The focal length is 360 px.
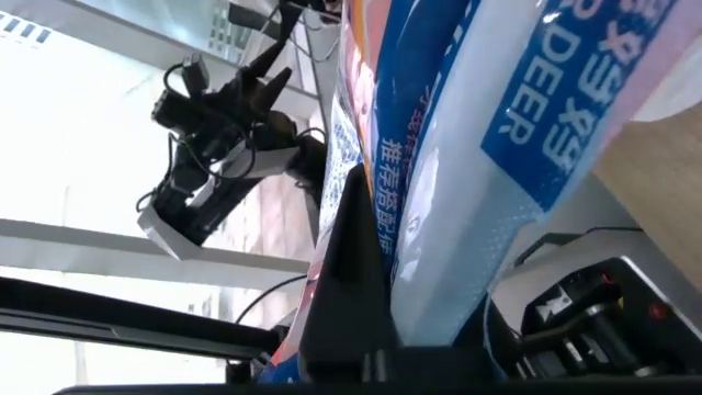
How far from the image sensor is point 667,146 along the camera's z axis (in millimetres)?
353

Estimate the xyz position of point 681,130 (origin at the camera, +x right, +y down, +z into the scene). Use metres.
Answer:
(0.327, -0.065, 0.348)

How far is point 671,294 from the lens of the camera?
1.056 feet

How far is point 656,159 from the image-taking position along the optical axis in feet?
1.174

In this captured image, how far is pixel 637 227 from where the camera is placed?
356mm

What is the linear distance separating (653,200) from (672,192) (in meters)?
0.016

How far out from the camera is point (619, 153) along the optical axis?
38.7 centimetres

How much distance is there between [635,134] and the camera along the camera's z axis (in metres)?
0.379

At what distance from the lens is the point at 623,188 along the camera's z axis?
1.232 feet

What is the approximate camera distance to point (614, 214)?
377mm

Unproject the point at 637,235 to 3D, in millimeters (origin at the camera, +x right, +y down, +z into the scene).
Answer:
(290, 39, 355)

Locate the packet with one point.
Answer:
(495, 131)
